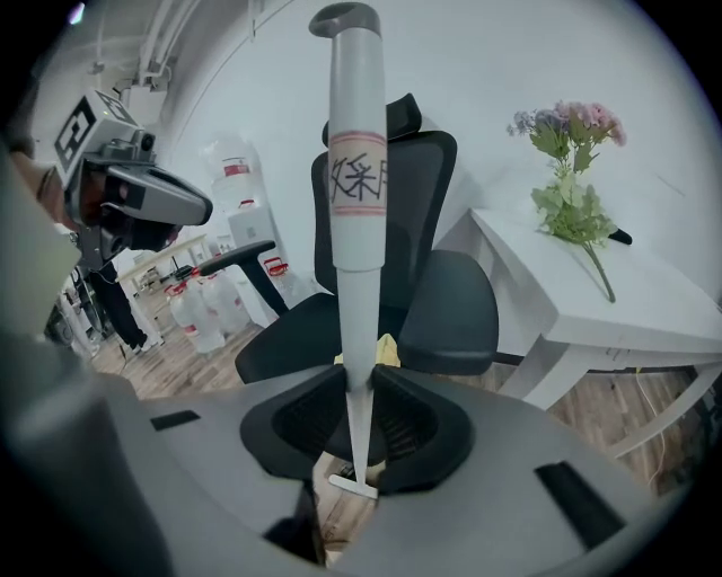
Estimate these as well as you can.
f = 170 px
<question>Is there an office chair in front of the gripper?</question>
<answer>Yes, there is a black office chair in front of the gripper.</answer>
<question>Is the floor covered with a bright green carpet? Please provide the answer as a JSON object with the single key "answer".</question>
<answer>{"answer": "no"}</answer>
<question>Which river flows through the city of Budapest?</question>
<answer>The Danube</answer>
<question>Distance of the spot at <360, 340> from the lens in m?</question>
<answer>0.091 meters.</answer>
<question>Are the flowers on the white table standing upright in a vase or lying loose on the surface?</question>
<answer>Lying loose on the surface</answer>
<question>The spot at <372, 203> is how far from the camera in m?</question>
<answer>0.075 meters.</answer>
